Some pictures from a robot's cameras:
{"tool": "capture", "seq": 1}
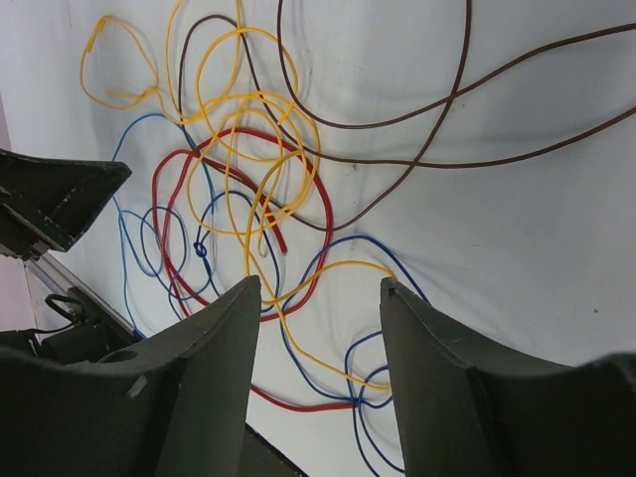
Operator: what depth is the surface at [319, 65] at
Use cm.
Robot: 20.5 cm
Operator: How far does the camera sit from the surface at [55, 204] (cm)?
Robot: 26.7 cm
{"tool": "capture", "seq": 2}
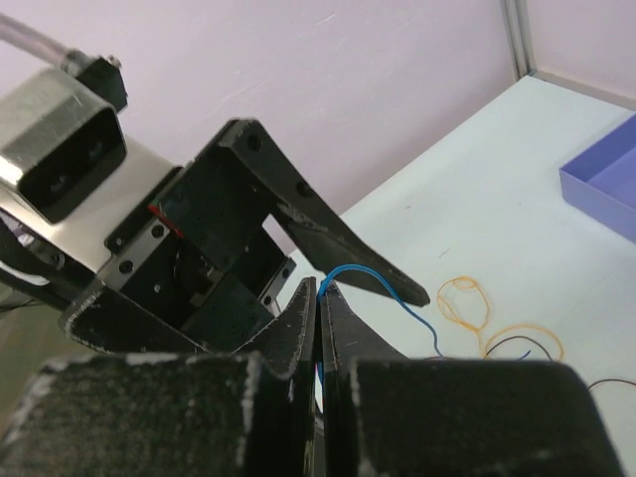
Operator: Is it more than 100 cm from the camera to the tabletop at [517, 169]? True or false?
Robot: false
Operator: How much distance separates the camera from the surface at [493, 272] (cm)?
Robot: 59.6 cm
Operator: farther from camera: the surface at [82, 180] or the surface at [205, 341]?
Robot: the surface at [205, 341]
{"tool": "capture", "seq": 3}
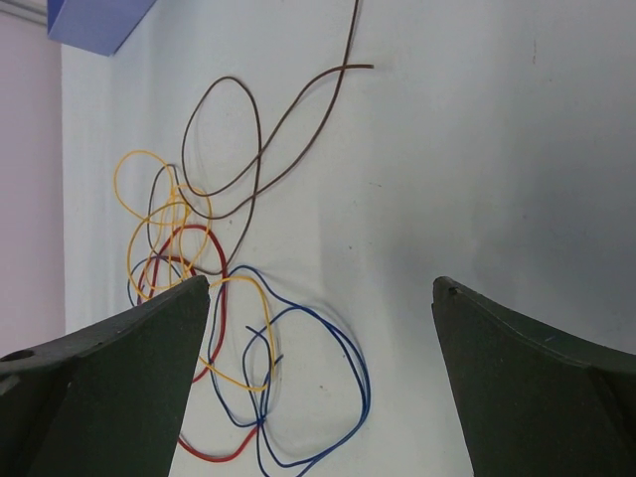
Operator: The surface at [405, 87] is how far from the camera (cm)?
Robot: 19.2 cm
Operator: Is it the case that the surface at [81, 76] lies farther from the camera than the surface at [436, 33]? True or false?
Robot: true
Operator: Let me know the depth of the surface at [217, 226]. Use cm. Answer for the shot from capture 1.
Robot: 29.5 cm
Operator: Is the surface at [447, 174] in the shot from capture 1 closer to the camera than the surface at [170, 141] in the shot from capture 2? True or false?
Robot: true
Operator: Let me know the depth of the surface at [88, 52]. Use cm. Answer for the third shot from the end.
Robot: 34.8 cm
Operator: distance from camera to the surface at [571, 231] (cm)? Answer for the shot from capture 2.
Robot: 57.1 cm
